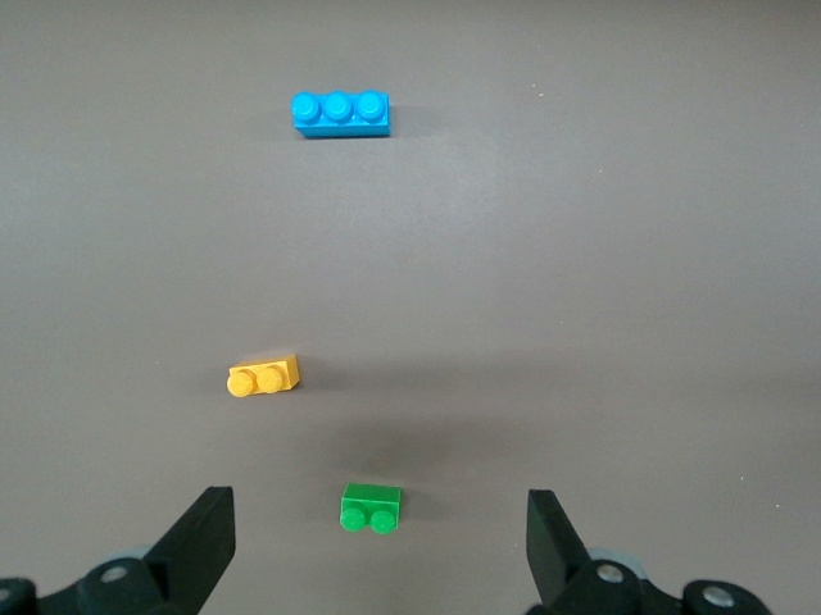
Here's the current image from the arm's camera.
<question>When a scanner sweeps this picture from top to bottom, does it reach the yellow block near (272, 374) later than the blue brick near (338, 114)?</question>
<answer>yes</answer>
<question>Which vertical edge of the picture, right or left, is nearest to the yellow block near (272, 374)?</question>
<answer>left</answer>
<question>The yellow block near (272, 374) gets reached by a sideways scan starting at the image centre if the scan goes which way, left or right?</question>
<answer>left</answer>
